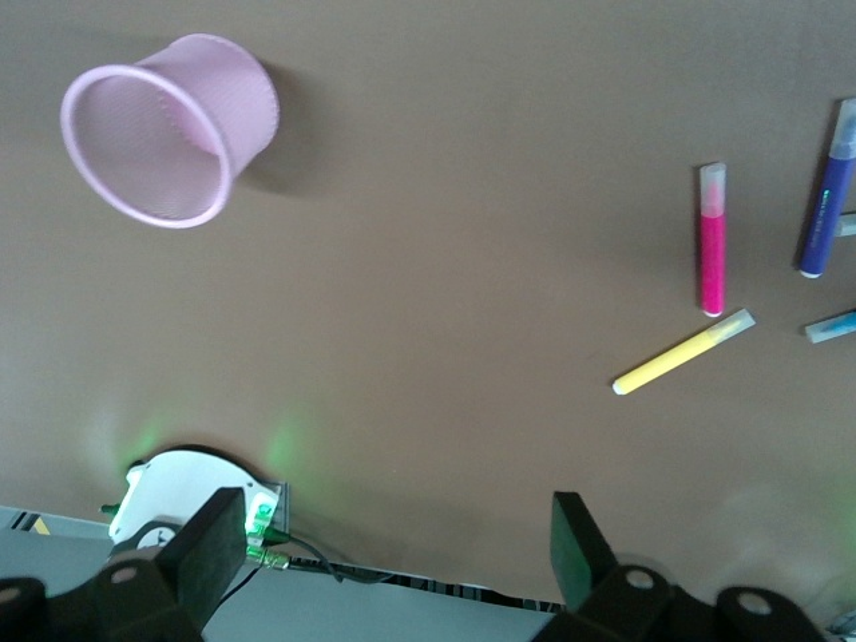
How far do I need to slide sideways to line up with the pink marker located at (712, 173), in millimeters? 201 mm right
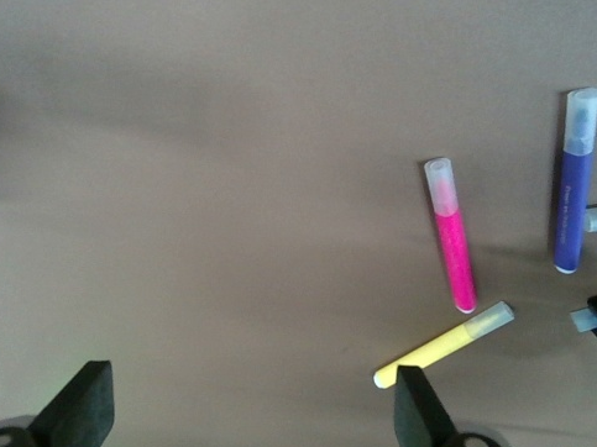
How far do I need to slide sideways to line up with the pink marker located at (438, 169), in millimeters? 104 mm right
